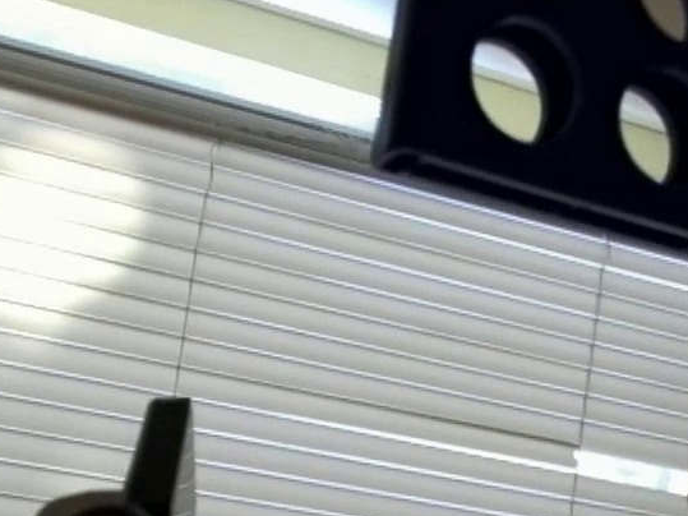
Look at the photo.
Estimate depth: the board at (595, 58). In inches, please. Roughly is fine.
8 inches
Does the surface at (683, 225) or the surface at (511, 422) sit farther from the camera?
the surface at (511, 422)
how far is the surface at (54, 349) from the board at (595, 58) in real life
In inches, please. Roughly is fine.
19 inches
